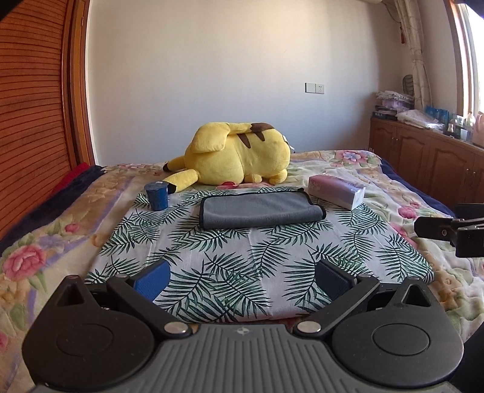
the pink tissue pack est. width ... 73 millimeters
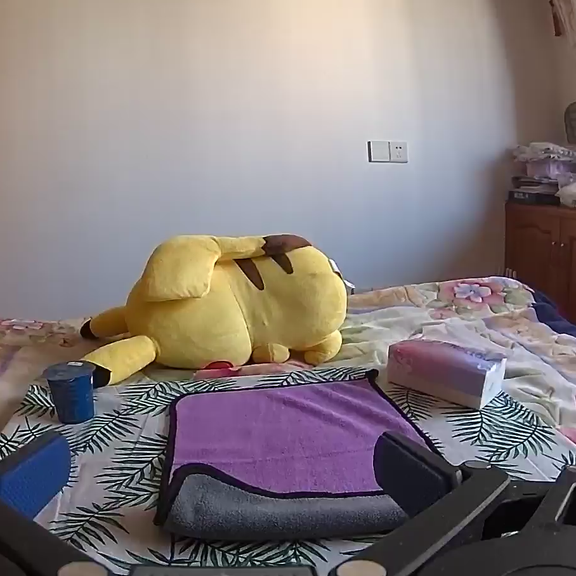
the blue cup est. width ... 57 millimeters
